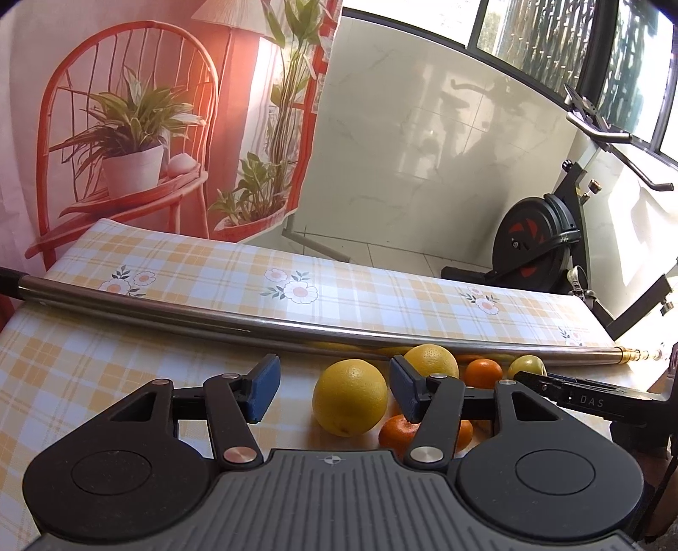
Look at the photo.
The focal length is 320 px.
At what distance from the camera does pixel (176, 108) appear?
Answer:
Around 494 millimetres
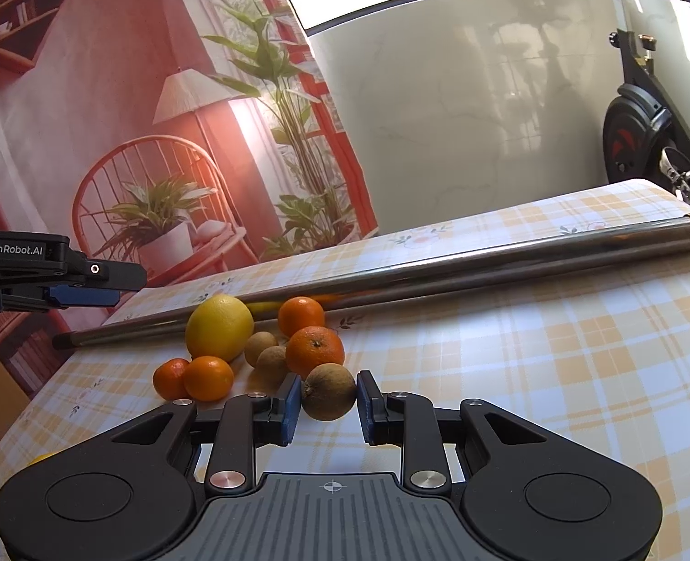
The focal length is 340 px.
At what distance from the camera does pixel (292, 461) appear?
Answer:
Around 169 millimetres
